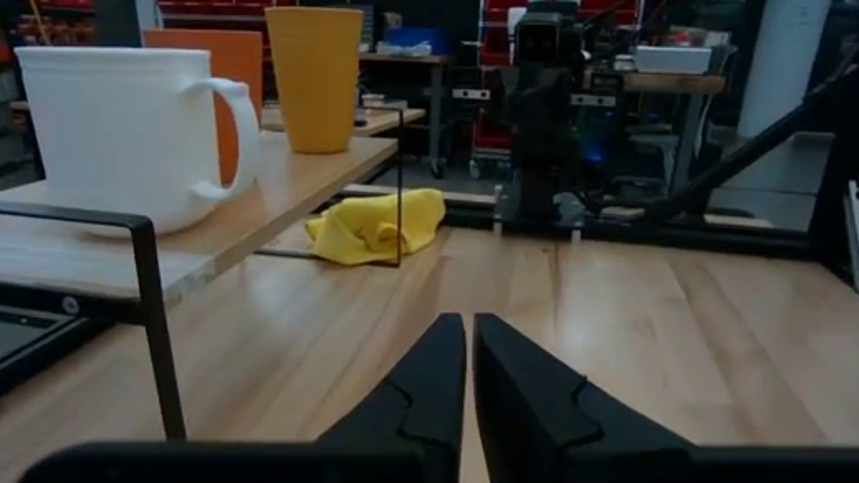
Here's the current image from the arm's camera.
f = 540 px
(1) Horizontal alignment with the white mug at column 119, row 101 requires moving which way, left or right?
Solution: Left
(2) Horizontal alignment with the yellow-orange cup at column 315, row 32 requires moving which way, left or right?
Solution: Left
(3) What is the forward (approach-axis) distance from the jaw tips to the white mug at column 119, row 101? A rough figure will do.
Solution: Around 15 cm
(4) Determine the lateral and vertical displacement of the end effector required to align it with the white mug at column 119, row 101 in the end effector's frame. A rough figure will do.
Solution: Left: 15 cm, up: 4 cm
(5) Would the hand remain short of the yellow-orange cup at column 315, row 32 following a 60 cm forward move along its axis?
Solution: No
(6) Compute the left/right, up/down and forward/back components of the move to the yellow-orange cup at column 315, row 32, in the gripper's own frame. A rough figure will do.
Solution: Left: 11 cm, up: 8 cm, forward: 40 cm
